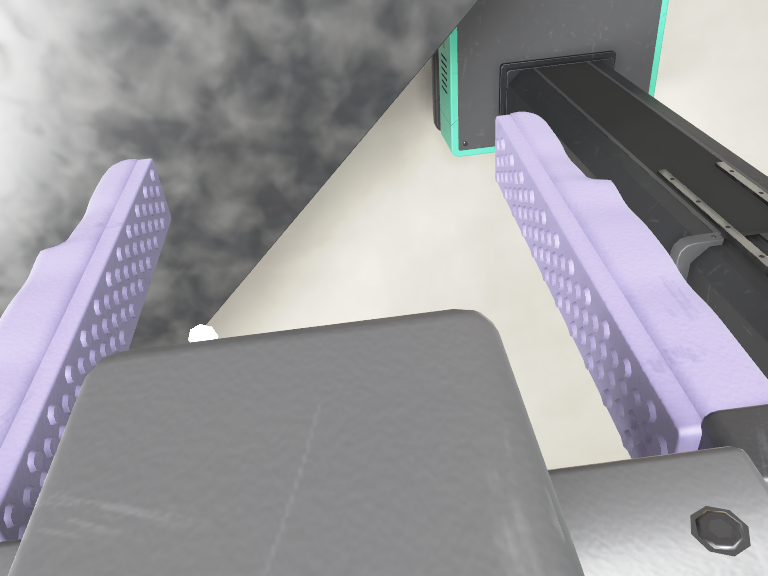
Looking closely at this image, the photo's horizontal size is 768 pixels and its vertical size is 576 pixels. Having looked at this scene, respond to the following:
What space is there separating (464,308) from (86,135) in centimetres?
132.5

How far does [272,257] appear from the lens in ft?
5.408

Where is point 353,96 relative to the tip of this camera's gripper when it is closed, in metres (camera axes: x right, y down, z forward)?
(-0.014, -0.143, 0.446)

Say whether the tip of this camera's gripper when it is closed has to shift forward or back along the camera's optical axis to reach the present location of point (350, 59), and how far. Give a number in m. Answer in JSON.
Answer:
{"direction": "forward", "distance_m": 0.427}

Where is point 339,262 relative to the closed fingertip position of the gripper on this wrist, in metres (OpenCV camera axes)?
(-0.097, -0.034, 1.518)

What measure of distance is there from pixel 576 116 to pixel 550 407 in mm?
1256

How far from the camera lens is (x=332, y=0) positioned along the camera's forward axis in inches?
22.21

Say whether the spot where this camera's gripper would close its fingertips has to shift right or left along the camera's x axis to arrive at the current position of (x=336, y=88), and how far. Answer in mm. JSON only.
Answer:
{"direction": "left", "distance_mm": 29}

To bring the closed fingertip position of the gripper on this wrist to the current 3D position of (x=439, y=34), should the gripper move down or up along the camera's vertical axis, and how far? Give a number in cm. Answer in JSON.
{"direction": "up", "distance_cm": 19.2}

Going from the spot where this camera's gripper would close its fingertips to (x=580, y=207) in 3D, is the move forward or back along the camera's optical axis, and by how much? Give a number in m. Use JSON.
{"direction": "back", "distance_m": 0.043}

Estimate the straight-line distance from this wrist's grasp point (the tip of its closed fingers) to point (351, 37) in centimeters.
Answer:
45.7

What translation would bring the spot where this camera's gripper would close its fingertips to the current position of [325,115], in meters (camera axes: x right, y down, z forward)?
(-0.040, -0.128, 0.452)

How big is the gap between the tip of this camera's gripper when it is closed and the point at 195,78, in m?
0.468

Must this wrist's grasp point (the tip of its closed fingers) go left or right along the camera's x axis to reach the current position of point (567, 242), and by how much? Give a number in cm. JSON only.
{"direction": "right", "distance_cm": 4.5}

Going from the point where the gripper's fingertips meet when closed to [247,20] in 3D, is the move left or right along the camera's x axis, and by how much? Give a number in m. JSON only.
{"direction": "left", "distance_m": 0.100}

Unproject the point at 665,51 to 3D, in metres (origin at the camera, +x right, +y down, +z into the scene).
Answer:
(0.621, -0.522, 1.499)

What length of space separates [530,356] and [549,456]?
0.451m

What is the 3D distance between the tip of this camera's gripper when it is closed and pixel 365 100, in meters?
0.471

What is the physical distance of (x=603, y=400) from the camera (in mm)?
105

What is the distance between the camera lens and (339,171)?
1548 millimetres
